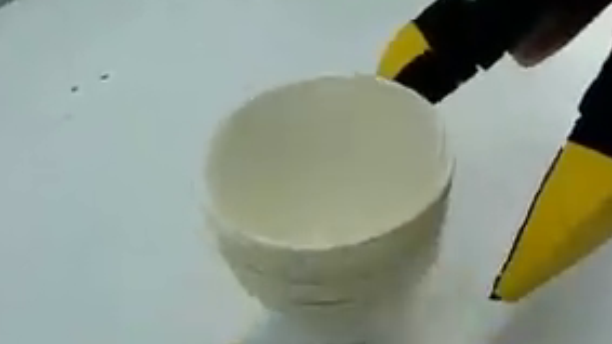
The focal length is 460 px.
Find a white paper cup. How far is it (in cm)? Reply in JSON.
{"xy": [327, 174], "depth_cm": 13.4}
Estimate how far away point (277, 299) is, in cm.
12.8
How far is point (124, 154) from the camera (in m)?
0.32
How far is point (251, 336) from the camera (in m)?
0.21
